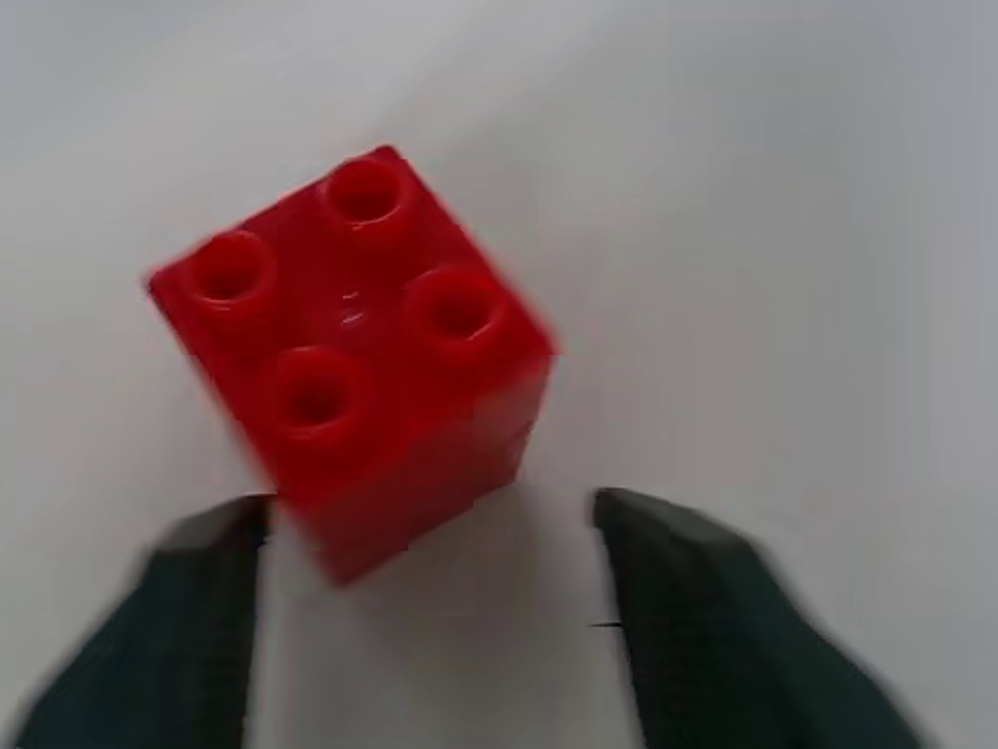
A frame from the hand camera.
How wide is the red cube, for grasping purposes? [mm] 31 millimetres
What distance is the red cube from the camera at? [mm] 85 millimetres
